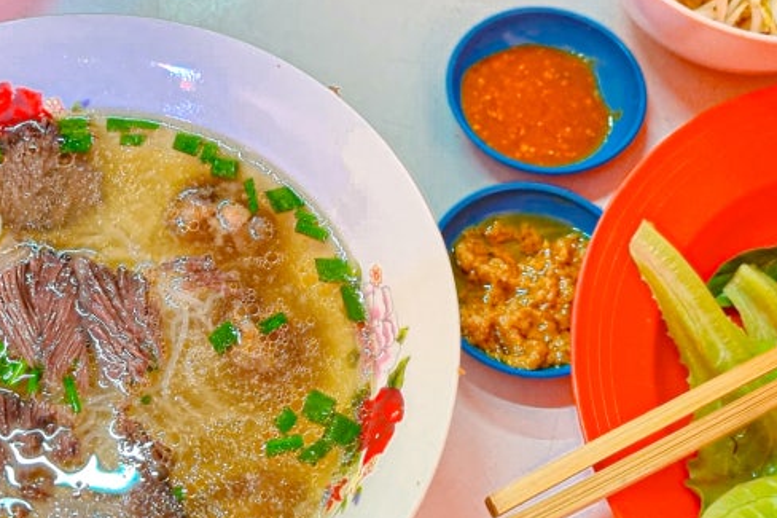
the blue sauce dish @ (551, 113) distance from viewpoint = 394 millimetres
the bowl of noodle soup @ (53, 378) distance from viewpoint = 357 millimetres
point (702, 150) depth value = 356 millimetres
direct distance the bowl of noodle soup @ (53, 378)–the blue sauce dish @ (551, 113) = 175 millimetres
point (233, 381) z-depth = 356 millimetres
